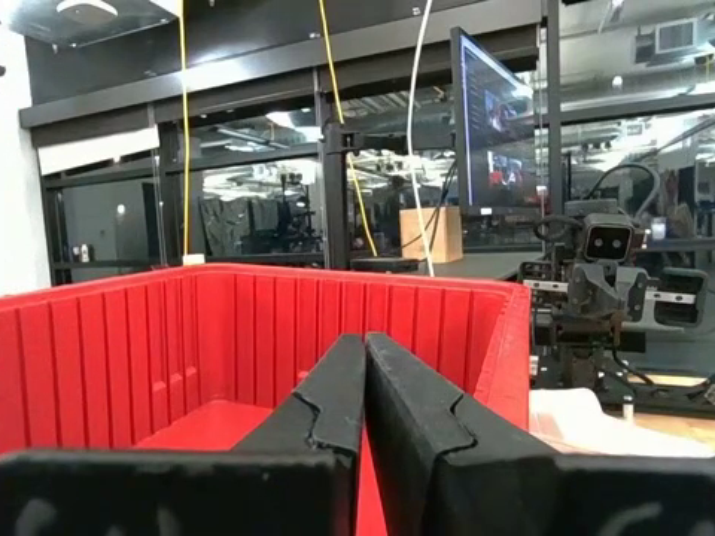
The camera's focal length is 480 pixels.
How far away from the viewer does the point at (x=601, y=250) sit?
0.616m.
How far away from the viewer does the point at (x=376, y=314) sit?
0.619m.
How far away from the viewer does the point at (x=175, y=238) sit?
4.231m.
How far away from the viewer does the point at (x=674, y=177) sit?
3.423m.
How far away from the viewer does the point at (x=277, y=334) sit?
0.671m.
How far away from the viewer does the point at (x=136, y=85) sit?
3.999m.
